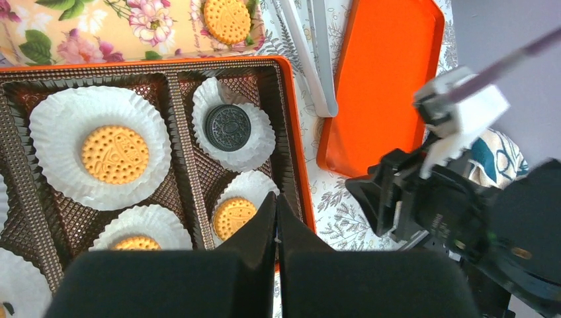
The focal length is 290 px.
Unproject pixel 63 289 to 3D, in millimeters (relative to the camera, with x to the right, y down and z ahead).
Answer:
(-24, 14, 30)

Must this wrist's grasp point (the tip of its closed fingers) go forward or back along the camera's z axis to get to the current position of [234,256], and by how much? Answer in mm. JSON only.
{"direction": "back", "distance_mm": 113}

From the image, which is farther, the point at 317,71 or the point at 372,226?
the point at 317,71

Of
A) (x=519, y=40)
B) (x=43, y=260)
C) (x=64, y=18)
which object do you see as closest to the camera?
(x=43, y=260)

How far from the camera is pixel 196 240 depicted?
0.26 metres

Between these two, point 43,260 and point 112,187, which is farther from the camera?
point 112,187

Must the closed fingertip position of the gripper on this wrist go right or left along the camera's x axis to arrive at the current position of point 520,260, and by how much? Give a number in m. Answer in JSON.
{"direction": "right", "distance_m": 0.122}

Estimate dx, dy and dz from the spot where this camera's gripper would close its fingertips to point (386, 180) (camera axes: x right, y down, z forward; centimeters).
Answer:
(9.1, -0.3, 9.3)

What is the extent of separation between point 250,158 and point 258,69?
0.09 m

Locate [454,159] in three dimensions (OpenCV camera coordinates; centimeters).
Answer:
(14.5, -0.2, 23.7)

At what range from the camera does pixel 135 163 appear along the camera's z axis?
237mm

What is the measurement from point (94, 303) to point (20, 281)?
254 millimetres

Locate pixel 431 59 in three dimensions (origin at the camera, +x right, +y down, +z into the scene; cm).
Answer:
(26.2, -18.0, 49.4)

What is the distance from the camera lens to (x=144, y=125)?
9.42 inches

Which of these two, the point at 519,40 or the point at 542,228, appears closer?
the point at 542,228

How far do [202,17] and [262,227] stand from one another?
0.822ft

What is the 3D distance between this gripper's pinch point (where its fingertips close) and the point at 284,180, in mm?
160

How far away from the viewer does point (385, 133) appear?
44.0cm

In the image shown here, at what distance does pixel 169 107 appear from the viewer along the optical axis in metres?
0.23

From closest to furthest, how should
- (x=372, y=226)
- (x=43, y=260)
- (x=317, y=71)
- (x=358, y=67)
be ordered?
(x=43, y=260) → (x=372, y=226) → (x=317, y=71) → (x=358, y=67)

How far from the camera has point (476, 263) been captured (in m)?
0.21

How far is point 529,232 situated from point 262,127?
8.69 inches

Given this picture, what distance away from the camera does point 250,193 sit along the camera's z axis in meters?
0.31

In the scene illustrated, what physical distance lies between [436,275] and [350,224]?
395 mm

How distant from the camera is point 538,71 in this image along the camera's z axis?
518mm

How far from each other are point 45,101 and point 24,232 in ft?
0.32

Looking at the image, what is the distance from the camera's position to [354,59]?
1.290ft
